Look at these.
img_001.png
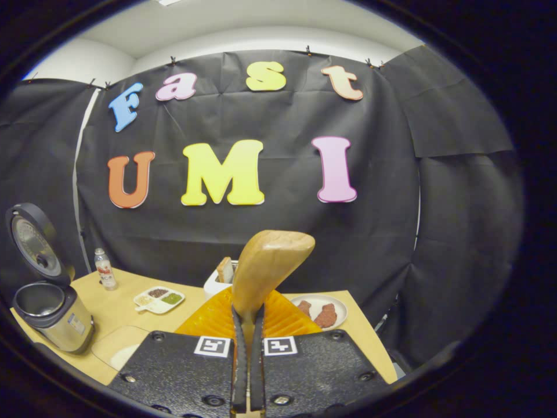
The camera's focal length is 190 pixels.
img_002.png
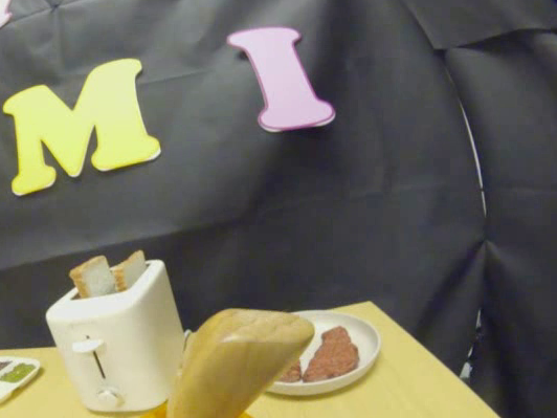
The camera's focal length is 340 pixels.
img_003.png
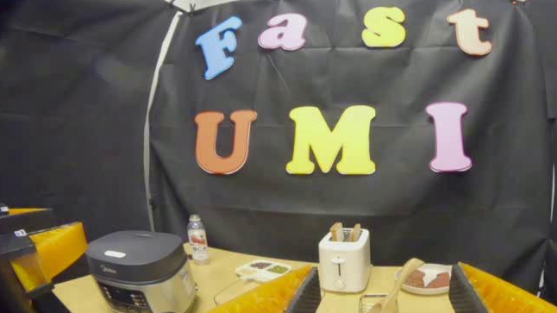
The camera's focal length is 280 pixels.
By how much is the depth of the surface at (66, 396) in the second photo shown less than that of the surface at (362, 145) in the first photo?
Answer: 0.405 meters
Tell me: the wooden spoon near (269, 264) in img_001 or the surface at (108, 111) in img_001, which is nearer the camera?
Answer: the wooden spoon near (269, 264) in img_001
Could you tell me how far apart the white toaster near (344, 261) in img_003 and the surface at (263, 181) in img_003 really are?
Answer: 0.564 meters
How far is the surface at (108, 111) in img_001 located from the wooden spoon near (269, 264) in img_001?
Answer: 1.346 meters
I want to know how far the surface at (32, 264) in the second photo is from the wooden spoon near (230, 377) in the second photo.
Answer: 0.717 meters
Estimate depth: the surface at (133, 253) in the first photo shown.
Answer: 0.674 meters
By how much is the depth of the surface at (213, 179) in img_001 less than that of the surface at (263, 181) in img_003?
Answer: 0.414 meters
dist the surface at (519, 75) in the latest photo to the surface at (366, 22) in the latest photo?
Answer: 0.776 meters
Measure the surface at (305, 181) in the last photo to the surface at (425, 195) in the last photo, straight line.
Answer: 0.476 meters
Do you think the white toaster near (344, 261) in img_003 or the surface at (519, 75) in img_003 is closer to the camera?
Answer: the white toaster near (344, 261) in img_003
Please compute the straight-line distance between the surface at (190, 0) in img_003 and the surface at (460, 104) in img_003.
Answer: 1.773 meters
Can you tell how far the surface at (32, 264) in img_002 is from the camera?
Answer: 0.572 meters
